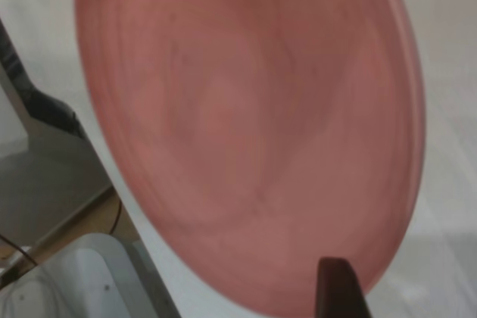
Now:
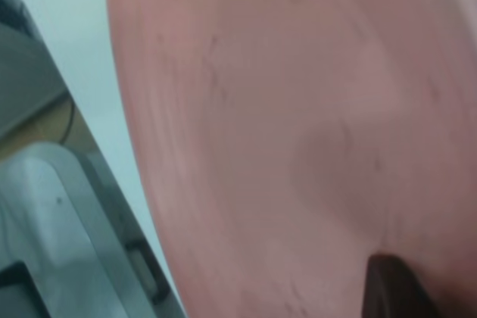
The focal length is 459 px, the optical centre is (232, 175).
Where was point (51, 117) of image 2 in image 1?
[101, 210]
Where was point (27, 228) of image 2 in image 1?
[78, 316]
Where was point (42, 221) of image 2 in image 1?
[91, 309]
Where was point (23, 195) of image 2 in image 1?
[75, 285]
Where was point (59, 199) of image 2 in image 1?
[107, 286]
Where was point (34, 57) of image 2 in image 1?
[86, 157]
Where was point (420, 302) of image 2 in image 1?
on the gripper
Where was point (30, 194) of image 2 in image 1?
[81, 283]
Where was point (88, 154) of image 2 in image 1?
[134, 242]
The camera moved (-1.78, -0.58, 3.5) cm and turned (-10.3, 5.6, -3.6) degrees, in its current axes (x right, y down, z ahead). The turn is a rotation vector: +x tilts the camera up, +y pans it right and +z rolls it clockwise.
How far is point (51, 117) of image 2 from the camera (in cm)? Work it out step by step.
In image 1: (101, 210)
Lens distortion: small
Corrected for the turn = (101, 210) rotated by (10.3, -5.6, 3.6) degrees = (51, 117)
Parallax in x = 51 - 51 = 0 px, too small to triangulate
Depth ~ 128.2 cm
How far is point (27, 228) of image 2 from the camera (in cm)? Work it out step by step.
In image 1: (78, 316)
Lens distortion: small
Corrected for the turn = (78, 316) rotated by (10.3, -5.6, 3.6) degrees = (27, 222)
Parallax in y = 222 - 228 = -6 px, too small to triangulate
Depth ~ 68.5 cm
